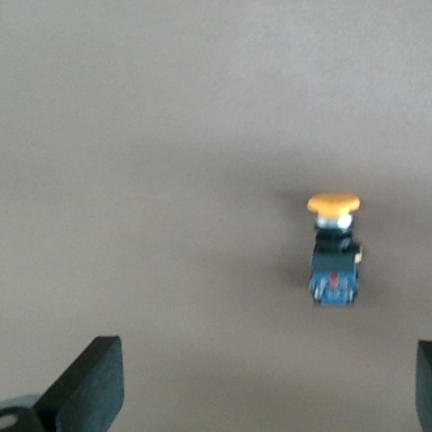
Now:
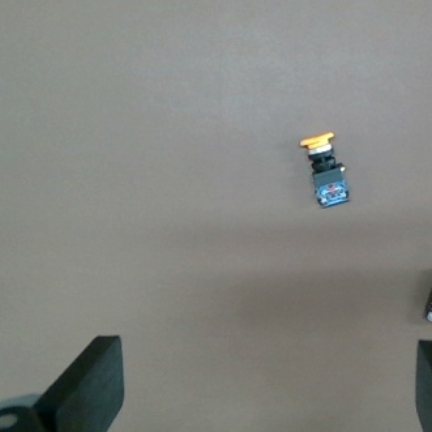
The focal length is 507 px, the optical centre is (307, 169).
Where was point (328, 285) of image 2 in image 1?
[295, 400]
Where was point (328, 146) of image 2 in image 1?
[347, 220]
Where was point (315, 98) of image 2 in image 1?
[349, 141]
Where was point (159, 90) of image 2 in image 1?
[135, 70]
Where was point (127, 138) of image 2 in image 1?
[76, 124]
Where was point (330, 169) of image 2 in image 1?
[341, 252]
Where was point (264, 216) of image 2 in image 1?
[233, 282]
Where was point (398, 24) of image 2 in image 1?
out of view
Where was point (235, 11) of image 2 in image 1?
out of view
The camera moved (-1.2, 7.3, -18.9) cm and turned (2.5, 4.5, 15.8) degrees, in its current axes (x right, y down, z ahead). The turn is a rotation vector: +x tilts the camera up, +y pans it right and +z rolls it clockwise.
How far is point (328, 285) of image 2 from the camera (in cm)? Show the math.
In image 1: (295, 400)
Lens distortion: small
Corrected for the turn = (295, 400) rotated by (-2.5, -4.5, -15.8) degrees = (323, 427)
Parallax in y = 427 − 285 = 142 px
Pixels from centre = 427 − 169 = 258 px
Depth = (focal length × move down − pixels from centre × move ahead) ÷ parallax = (507 × 7.3 − 258 × (-18.9)) ÷ 142 = (3701.1 − (-4876.2)) ÷ 142 = 8577.3 ÷ 142 = 60.4 cm
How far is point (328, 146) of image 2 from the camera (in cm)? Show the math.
In image 1: (347, 220)
Lens distortion: small
Corrected for the turn = (347, 220) rotated by (-2.5, -4.5, -15.8) degrees = (323, 235)
Parallax in y = 235 − 146 = 89 px
Pixels from centre = 235 − 169 = 66 px
Depth = (focal length × move down − pixels from centre × move ahead) ÷ parallax = (507 × 7.3 − 66 × (-18.9)) ÷ 89 = (3701.1 − (-1247.4)) ÷ 89 = 4948.5 ÷ 89 = 55.6 cm
